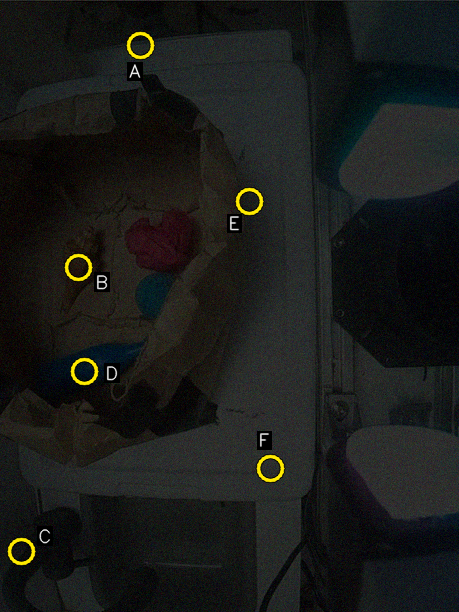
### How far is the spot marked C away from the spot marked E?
About 16.2 in.

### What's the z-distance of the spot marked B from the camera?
About 11.3 in.

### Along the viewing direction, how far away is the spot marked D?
About 10.7 in.

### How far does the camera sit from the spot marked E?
About 11.2 in.

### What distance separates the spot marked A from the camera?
About 11.4 in.

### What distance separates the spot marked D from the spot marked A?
About 12.7 in.

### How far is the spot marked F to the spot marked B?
About 10.1 in.

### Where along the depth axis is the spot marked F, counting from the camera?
About 11.2 in.

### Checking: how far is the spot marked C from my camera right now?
About 11.3 in.

